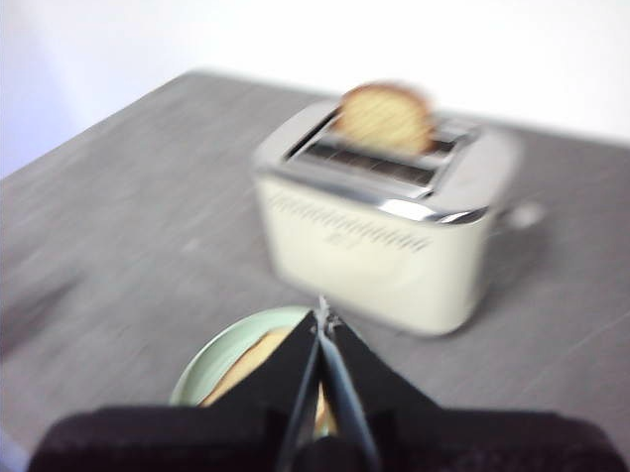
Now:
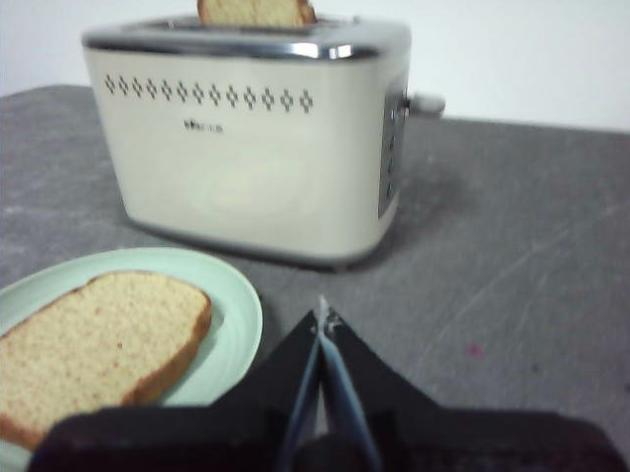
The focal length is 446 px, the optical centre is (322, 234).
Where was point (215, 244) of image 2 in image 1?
[340, 303]
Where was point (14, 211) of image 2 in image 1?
[189, 248]
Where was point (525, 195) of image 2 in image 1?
[609, 258]
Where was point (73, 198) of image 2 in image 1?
[228, 236]
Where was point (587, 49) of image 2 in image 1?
out of view
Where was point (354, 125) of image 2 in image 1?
[456, 259]
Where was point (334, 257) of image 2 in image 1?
[428, 333]
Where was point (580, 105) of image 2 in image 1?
out of view
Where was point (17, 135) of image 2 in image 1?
[171, 153]
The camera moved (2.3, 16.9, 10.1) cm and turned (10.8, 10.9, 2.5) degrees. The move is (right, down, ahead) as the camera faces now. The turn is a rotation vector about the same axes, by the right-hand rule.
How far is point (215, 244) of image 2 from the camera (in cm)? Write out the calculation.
Match in image 1: (340, 303)
Lens distortion: small
With the camera's turn undone = (340, 303) rotated by (-10.8, -10.9, -2.5) degrees = (258, 395)
Disparity in y = 395 - 244 = 151 px
Pixels from centre = 395 - 234 = 161 px
Depth = (focal length · move down - pixels from centre · move ahead) / disparity = (446 · 16.9 - 161 · 10.1) / 151 = (7537.4 - 1626.1) / 151 = 5911.3 / 151 = 39.1 cm
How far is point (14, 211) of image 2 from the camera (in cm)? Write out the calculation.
Match in image 1: (189, 248)
Lens distortion: small
With the camera's turn undone = (189, 248) rotated by (-10.8, -10.9, -2.5) degrees = (87, 347)
Disparity in y = 347 - 211 = 136 px
Pixels from centre = 347 - 234 = 113 px
Depth = (focal length · move down - pixels from centre · move ahead) / disparity = (446 · 16.9 - 113 · 10.1) / 136 = (7537.4 - 1141.3) / 136 = 6396.1 / 136 = 47.0 cm
